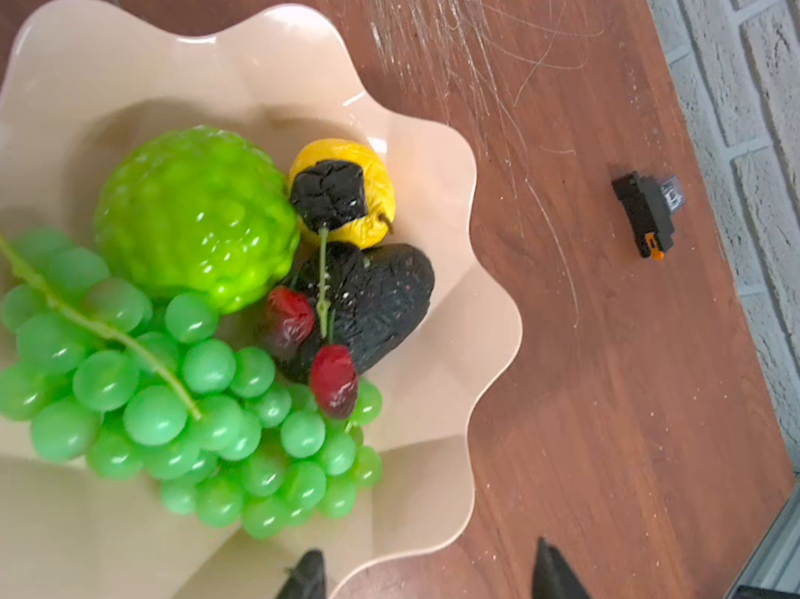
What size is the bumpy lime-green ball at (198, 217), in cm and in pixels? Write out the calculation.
Real size ≈ 6.0 cm
Edges: (180, 288), (221, 130)
Apparent size = √((221 - 180)² + (288 - 130)²) = 163 px
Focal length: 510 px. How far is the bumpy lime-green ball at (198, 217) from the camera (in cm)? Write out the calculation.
Depth = focal length · real size / apparent size = 510 · 6.0 / 163 = 18.8 cm
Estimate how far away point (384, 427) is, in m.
0.27
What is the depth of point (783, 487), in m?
0.55
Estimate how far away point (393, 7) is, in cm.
34.8
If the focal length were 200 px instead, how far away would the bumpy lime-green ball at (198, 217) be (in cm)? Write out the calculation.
Depth = focal length · real size / apparent size = 200 · 6.0 / 163 = 7.4 cm
